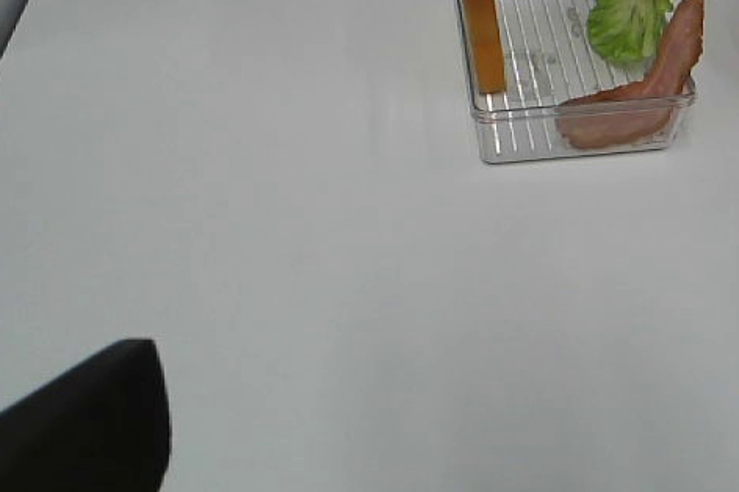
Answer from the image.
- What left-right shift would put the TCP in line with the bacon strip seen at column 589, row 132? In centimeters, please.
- I'd say 7.4 cm to the right.
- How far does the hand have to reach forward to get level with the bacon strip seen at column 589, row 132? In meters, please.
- About 0.350 m.
